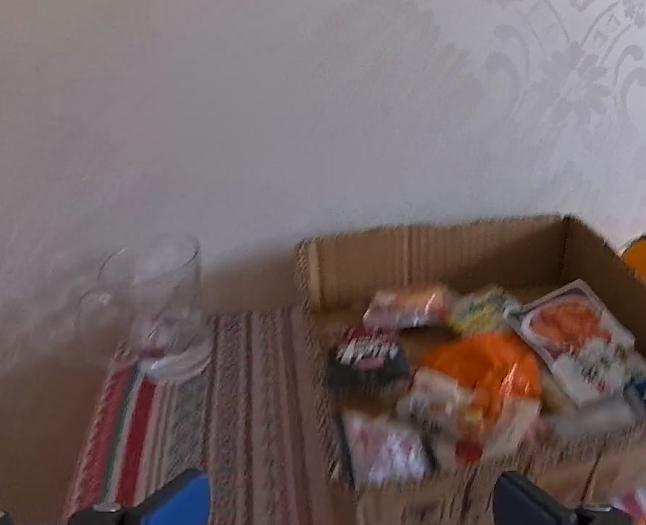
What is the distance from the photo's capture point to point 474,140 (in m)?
0.431

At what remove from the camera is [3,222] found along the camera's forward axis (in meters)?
0.404

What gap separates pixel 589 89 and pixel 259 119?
0.287 m

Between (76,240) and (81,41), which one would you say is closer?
(81,41)

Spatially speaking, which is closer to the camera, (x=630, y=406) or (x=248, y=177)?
(x=630, y=406)

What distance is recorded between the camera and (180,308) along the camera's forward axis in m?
0.399

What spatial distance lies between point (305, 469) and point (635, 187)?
1.353ft

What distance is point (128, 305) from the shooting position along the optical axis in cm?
38.3

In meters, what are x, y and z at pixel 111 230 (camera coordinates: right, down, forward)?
(-0.177, -0.031, 0.424)

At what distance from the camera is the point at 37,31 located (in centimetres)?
34.6

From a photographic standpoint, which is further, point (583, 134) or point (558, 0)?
point (583, 134)

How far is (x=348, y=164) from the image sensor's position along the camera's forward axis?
0.428 meters

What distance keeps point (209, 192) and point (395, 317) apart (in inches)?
7.06

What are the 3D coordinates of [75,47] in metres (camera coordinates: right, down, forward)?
(-0.189, -0.173, 0.358)

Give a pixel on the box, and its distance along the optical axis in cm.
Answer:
(630, 452), 22.8 cm

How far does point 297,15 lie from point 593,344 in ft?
1.054

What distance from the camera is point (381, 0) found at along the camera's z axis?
0.375m

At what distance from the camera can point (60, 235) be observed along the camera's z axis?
1.374 ft
